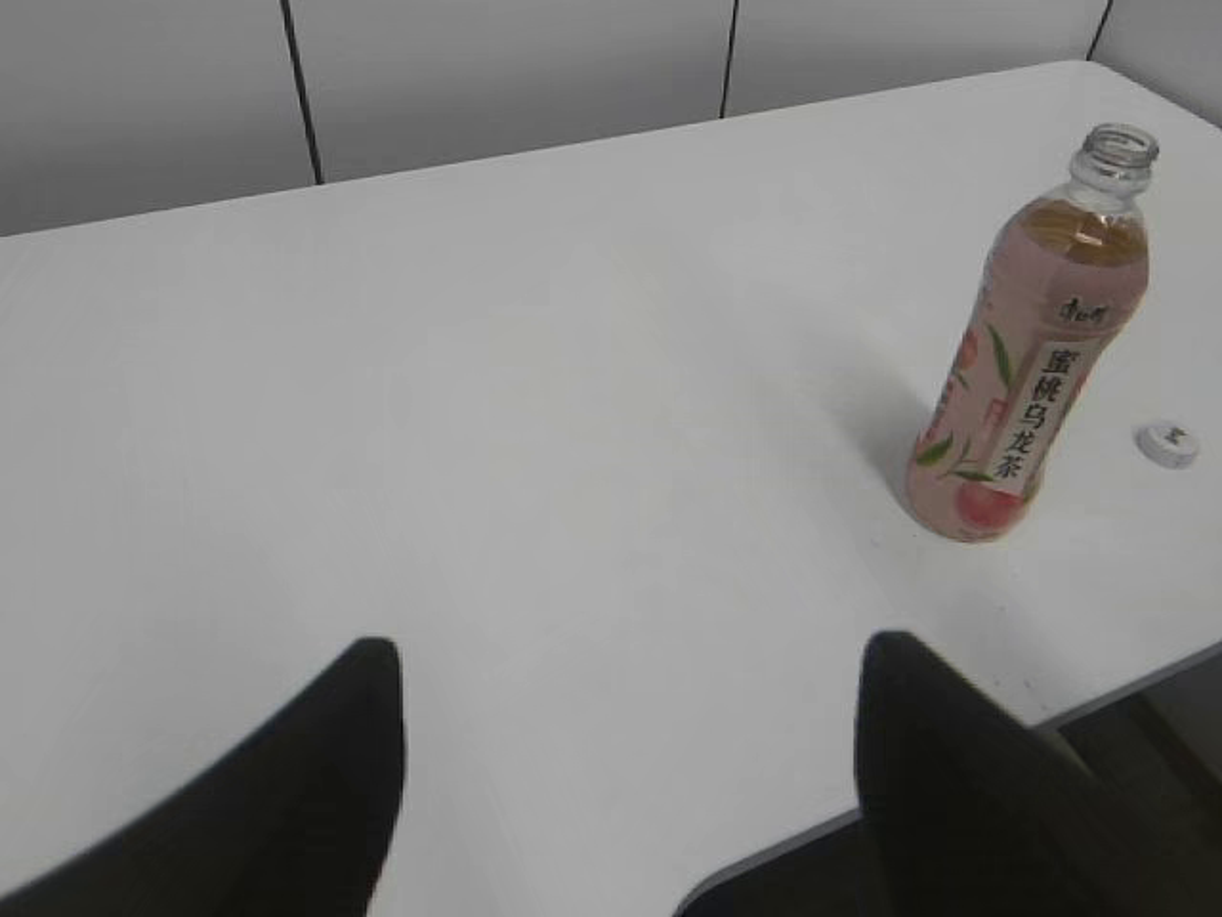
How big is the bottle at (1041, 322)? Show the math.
Physical size ≈ 19.7 cm
Edge pixels: (937, 532), (1137, 130)
Size in the image = √((1137 - 937)² + (532 - 130)²) = 449 px
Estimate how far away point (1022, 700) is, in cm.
39.9
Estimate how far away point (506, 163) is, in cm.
67.2
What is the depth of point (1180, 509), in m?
0.478
